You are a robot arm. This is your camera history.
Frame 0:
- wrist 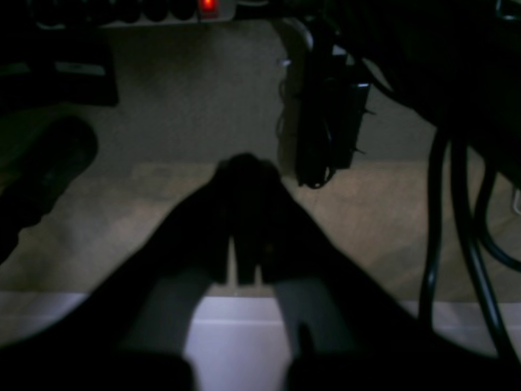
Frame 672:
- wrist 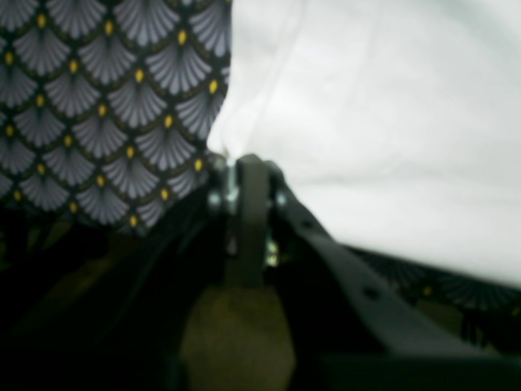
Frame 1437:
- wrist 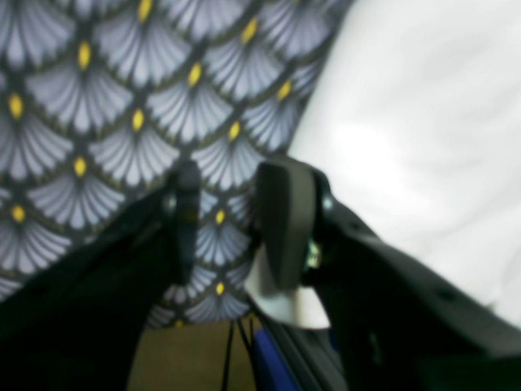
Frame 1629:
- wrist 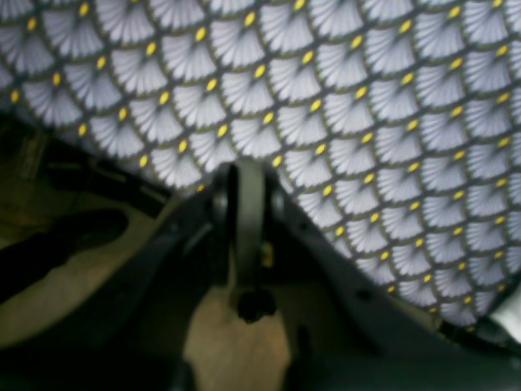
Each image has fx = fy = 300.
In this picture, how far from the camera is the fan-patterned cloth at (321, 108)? 181mm
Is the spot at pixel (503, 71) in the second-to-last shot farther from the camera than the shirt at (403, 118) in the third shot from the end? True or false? true
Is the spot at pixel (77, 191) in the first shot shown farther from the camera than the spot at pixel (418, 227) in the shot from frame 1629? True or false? true
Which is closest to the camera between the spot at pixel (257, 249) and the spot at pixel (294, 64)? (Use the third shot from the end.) the spot at pixel (257, 249)
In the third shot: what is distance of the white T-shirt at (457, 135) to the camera 147mm
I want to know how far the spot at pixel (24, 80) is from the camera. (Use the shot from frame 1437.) 89mm
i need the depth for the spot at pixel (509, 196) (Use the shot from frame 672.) 135mm
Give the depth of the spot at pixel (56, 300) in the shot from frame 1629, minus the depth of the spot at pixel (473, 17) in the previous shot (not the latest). 870mm
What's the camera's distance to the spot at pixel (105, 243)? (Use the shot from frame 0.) 969mm
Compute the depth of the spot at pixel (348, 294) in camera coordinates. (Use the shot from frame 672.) 62mm
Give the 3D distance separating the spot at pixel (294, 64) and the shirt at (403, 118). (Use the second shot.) 52mm
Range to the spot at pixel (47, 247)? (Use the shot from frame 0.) 981mm
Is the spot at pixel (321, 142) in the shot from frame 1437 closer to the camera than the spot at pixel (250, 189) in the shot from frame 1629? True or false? false
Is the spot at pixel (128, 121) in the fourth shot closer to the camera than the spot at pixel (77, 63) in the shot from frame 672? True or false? false
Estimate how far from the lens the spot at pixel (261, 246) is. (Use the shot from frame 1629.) 100mm
